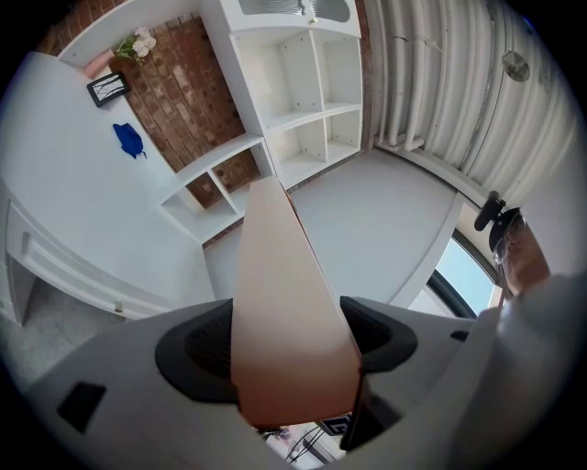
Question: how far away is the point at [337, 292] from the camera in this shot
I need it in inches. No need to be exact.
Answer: Approximately 26 in.

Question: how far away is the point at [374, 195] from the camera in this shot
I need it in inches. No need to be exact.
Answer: Approximately 38 in.

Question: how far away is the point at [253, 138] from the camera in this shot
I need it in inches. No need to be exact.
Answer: Approximately 19 in.

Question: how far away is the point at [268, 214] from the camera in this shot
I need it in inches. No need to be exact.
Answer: Approximately 6 in.

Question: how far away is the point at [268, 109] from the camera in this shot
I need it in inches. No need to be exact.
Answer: Approximately 23 in.

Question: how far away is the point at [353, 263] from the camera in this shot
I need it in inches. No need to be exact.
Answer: Approximately 28 in.

